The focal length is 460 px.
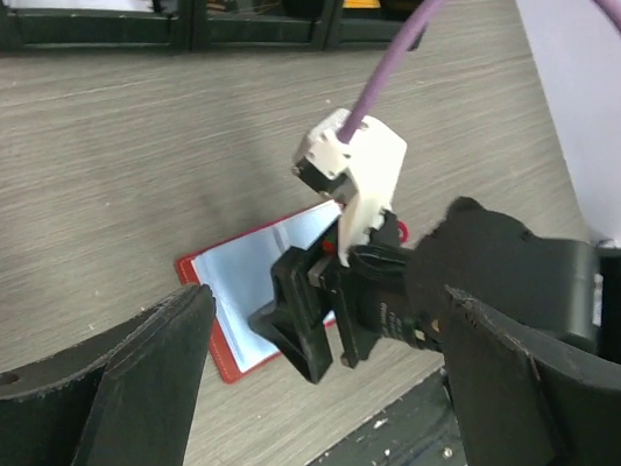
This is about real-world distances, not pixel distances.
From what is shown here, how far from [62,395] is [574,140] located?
2.405 ft

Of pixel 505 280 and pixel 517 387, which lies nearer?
pixel 517 387

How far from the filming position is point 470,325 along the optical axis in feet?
0.375

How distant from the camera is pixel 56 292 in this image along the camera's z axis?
0.305m

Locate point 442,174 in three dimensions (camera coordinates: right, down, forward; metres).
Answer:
(0.146, -0.065, 0.502)

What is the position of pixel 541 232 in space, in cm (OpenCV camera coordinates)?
(30.1, -0.1, 58.1)

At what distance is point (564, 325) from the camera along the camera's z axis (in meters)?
0.148

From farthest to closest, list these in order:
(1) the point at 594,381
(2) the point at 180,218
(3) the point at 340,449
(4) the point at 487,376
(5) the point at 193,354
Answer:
(3) the point at 340,449 → (2) the point at 180,218 → (5) the point at 193,354 → (4) the point at 487,376 → (1) the point at 594,381

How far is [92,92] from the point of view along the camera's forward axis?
33.5cm

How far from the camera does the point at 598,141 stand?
622 mm

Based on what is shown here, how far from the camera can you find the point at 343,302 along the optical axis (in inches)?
10.14

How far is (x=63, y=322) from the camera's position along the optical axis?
30.5cm

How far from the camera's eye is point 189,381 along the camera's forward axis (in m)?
0.126

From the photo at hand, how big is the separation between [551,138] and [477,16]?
196 mm

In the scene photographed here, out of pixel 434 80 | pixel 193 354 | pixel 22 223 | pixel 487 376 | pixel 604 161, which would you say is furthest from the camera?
pixel 604 161

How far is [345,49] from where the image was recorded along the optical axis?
45.7 cm

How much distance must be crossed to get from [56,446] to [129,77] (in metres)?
0.335

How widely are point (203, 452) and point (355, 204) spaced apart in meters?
0.227

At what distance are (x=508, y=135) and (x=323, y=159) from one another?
433 millimetres

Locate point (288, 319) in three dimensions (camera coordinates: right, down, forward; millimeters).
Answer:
(-14, 57, 303)

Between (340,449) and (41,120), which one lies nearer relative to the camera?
(41,120)

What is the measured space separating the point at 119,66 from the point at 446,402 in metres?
0.425

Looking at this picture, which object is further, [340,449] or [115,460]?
[340,449]
